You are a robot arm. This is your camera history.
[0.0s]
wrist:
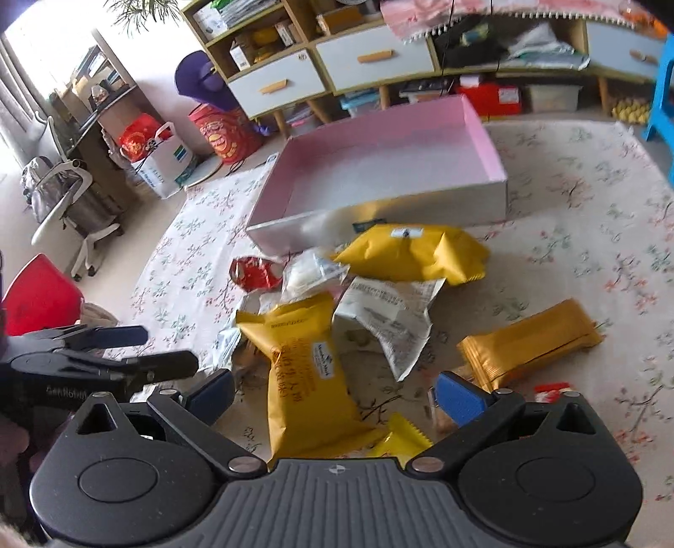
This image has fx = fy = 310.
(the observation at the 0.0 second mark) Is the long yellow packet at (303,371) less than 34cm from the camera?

yes

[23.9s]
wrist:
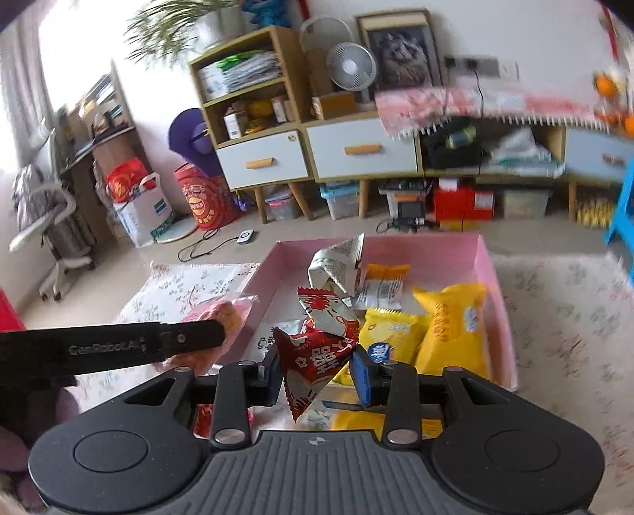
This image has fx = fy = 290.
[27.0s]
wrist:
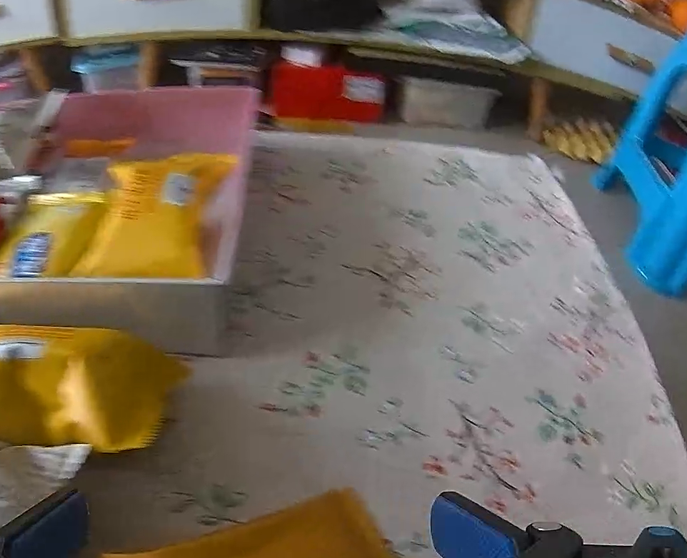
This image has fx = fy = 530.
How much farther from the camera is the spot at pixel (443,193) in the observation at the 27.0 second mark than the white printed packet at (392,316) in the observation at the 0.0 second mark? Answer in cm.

16.5cm

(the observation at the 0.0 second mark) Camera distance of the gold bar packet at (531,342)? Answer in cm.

16.6cm

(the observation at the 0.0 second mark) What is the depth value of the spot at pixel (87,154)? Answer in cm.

145.6cm

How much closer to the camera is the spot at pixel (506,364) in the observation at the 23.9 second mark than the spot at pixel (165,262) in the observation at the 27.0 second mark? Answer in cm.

4.5cm

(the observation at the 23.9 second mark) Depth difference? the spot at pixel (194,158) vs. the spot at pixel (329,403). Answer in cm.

92.3cm

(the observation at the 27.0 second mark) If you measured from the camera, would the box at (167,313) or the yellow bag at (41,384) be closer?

the yellow bag

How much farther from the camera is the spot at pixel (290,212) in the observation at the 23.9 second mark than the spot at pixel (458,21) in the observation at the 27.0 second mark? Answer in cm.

28.3cm

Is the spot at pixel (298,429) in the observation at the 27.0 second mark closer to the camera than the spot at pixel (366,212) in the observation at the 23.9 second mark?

yes

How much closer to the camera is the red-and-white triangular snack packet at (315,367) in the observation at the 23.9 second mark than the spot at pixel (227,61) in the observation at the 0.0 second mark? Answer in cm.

79.4cm

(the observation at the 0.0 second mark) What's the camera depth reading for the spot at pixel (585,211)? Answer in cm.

21.6cm

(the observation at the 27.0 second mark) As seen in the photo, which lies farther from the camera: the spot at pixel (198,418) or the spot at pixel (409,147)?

the spot at pixel (409,147)

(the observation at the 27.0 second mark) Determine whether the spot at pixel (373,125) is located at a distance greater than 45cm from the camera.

yes

